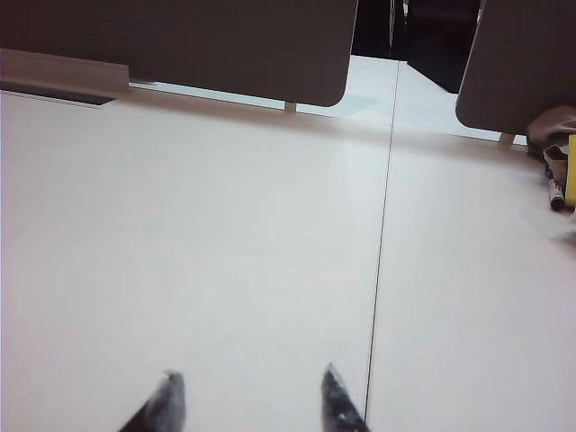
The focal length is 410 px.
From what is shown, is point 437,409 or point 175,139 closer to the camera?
point 437,409

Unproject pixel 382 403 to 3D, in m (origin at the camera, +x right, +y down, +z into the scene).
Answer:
(0.058, 0.124, 0.270)

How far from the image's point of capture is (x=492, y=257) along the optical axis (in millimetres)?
429

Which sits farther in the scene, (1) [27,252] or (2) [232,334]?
(1) [27,252]

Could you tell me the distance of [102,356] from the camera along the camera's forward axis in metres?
0.284

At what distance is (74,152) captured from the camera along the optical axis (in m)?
0.567

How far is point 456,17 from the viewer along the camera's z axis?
257.7 centimetres

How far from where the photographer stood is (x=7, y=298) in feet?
1.058

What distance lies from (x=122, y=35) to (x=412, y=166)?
61.0cm

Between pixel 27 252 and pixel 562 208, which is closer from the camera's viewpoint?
pixel 27 252

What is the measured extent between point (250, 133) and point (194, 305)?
16.21 inches

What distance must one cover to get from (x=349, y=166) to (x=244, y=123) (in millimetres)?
232

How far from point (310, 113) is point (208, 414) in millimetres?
650

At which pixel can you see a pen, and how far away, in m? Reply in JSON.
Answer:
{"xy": [556, 192], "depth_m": 0.556}

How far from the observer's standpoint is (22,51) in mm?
837

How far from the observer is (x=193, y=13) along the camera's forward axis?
752mm

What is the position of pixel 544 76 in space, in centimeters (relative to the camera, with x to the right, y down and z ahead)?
(41.3, -22.6, 67.3)

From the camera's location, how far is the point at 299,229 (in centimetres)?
44.7
